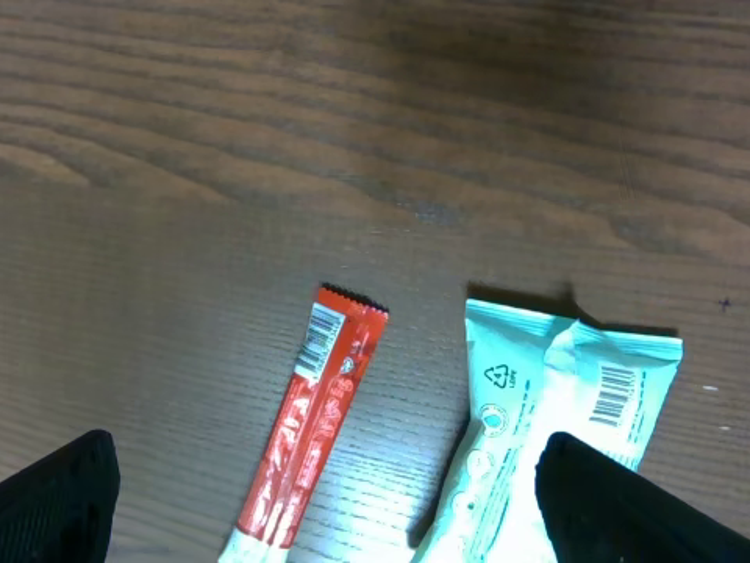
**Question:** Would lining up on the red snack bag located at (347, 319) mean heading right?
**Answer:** yes

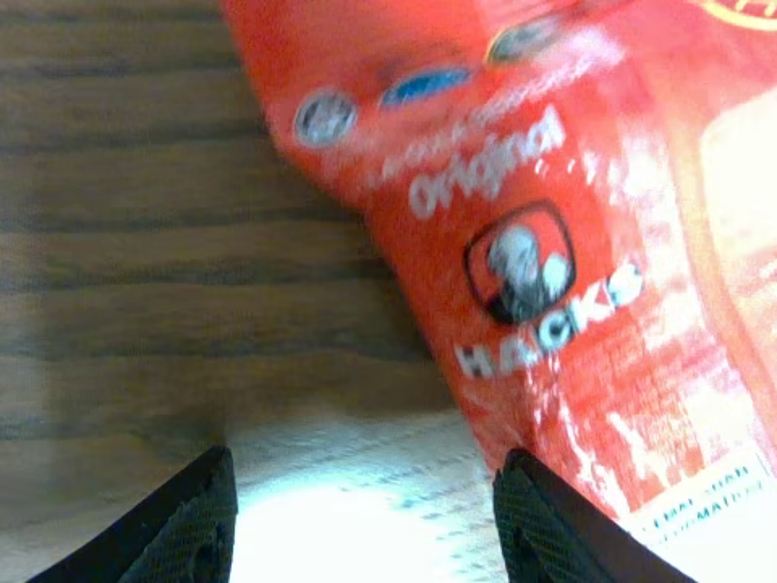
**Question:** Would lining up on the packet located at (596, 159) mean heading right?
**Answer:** yes

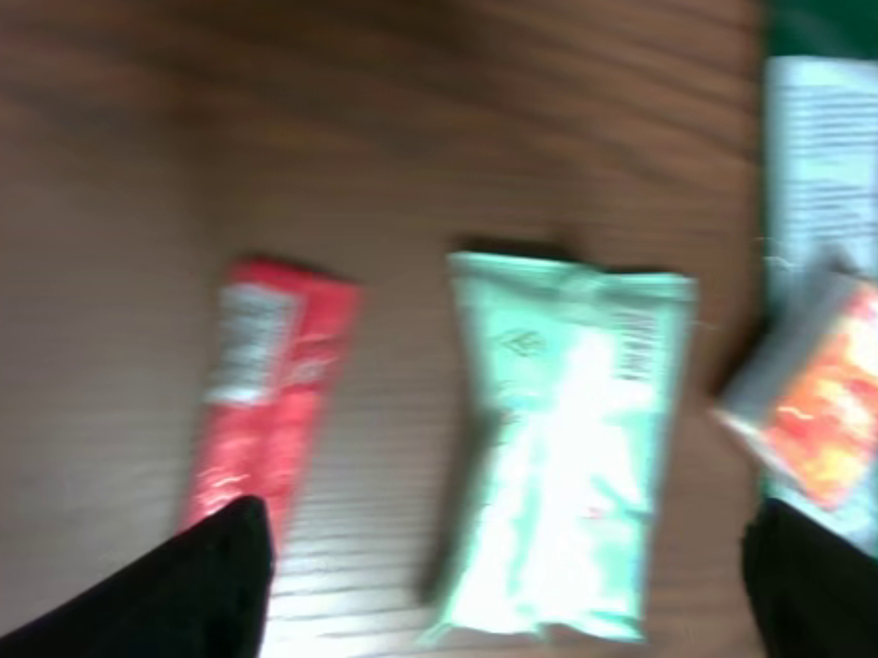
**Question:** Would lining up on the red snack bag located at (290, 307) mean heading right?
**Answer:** no

